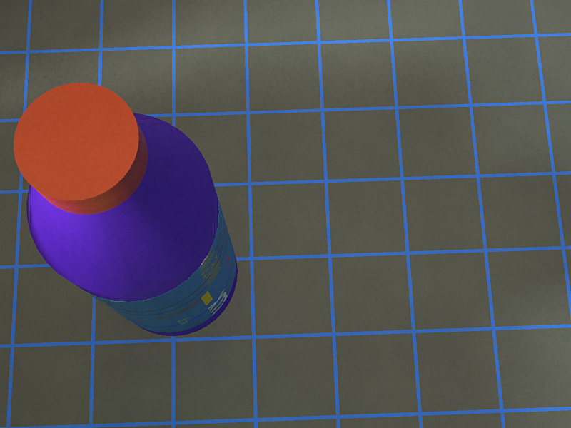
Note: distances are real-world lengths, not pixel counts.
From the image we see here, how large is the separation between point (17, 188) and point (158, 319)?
118 mm

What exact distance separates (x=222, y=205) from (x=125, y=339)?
74mm

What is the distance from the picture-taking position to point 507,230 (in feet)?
1.19

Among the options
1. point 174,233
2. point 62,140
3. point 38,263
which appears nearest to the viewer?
point 62,140

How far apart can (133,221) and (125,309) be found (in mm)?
65

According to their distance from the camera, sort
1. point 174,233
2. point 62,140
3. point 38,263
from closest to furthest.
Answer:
point 62,140
point 174,233
point 38,263

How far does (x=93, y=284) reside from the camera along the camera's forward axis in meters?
0.23

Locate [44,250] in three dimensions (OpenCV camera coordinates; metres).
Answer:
(-0.071, 0.011, 0.232)

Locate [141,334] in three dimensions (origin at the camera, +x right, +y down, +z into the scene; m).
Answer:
(-0.064, 0.054, 0.350)

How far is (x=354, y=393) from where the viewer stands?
343mm

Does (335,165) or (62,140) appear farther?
(335,165)

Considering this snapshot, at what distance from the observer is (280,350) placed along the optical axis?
1.142 feet

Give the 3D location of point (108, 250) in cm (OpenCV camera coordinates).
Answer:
(-4.8, 1.0, 21.7)

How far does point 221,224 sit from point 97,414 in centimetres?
12.6

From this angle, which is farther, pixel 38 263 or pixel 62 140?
pixel 38 263

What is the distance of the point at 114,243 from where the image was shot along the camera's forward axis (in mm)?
215

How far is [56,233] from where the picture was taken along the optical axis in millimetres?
218

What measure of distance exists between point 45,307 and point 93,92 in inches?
7.31

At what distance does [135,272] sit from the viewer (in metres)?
0.23

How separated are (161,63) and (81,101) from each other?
197 millimetres

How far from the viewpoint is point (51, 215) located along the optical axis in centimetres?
21.3

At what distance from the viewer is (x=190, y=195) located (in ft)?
0.75
